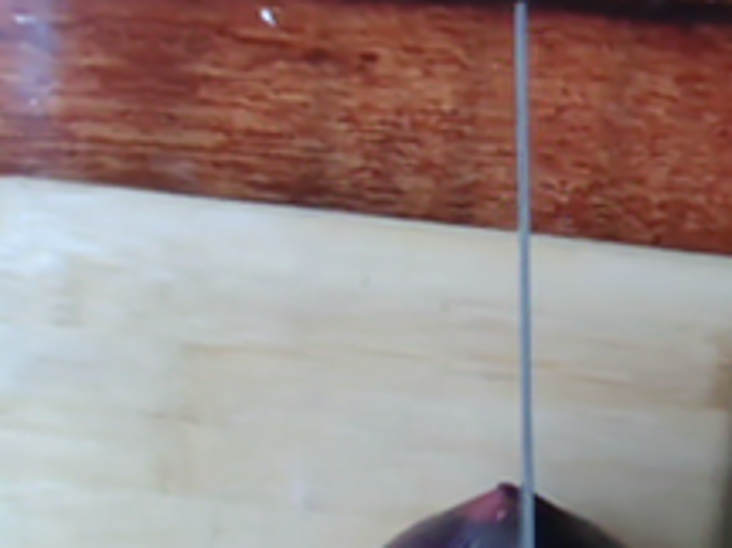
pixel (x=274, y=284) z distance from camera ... 409 millimeters
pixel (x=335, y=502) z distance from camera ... 403 millimeters
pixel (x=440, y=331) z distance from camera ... 400 millimeters
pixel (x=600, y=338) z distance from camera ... 392 millimeters
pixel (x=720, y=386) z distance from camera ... 385 millimeters
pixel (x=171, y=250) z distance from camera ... 415 millimeters
